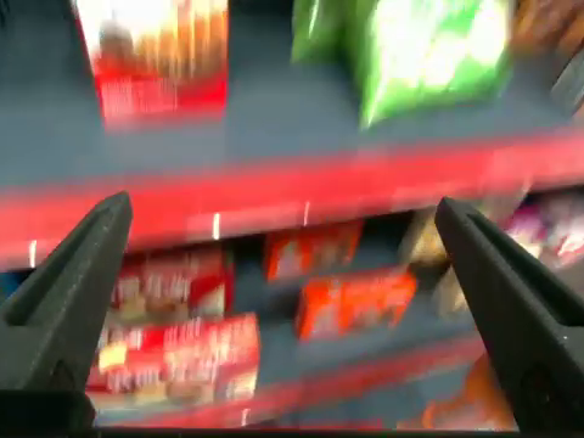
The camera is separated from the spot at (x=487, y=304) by 100mm.
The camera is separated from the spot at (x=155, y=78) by 296mm.
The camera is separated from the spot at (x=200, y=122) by 317mm.
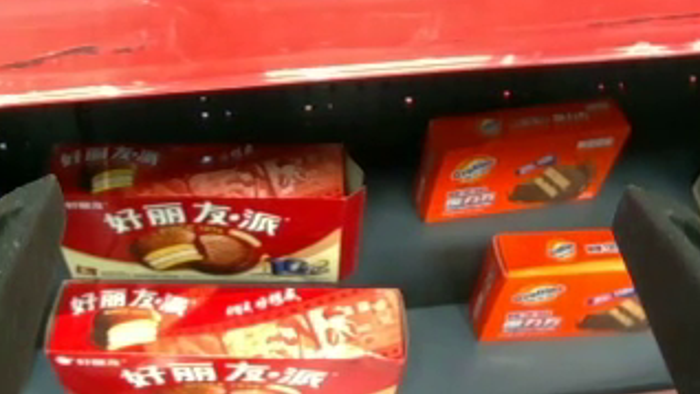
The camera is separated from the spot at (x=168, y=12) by 239mm.
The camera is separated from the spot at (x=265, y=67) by 257mm.
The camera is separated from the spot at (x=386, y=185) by 625mm.
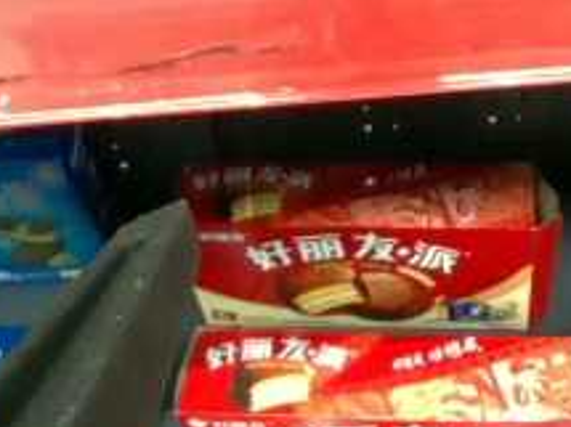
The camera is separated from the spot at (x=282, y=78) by 259mm.
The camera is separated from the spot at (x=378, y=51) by 254mm.
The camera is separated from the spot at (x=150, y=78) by 257mm.
